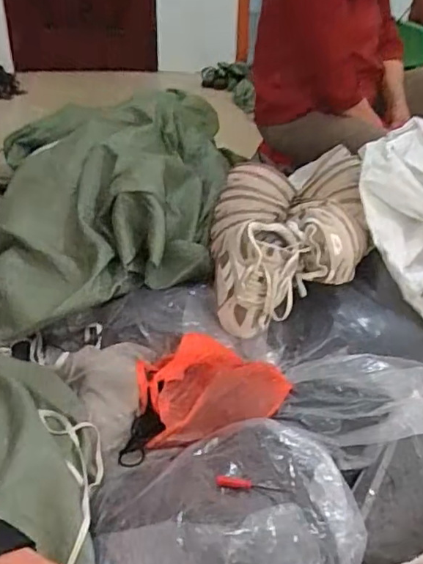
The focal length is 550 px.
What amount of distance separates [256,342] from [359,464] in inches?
11.95

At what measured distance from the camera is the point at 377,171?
1.130m

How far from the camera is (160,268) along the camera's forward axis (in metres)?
1.158

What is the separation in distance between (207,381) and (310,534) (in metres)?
0.325

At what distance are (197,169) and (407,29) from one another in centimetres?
149.9

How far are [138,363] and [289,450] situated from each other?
0.317 metres

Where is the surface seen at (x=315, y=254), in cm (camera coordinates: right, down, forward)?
(19.9, -5.3, 104.3)

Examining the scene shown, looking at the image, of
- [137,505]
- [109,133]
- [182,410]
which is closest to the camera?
[137,505]

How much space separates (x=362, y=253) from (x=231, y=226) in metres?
0.291

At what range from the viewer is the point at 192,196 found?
1258mm

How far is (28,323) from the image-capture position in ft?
3.633

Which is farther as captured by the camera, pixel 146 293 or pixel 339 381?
pixel 146 293

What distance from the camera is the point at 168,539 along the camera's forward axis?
2.214ft

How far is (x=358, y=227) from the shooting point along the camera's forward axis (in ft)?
3.853

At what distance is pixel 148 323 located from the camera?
3.480 feet

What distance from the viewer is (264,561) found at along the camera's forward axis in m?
0.674

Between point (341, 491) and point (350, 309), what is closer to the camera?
point (341, 491)

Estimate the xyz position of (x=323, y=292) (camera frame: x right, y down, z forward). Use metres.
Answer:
(0.228, 0.021, 1.111)

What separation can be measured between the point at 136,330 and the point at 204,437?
258 millimetres

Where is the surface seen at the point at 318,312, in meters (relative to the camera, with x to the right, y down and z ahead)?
(0.214, 0.060, 1.093)

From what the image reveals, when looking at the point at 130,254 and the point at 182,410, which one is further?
the point at 130,254

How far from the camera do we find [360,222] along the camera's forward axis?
1.173 meters

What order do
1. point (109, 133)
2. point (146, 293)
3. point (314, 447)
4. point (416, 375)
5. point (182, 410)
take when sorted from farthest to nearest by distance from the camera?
point (109, 133)
point (146, 293)
point (416, 375)
point (182, 410)
point (314, 447)
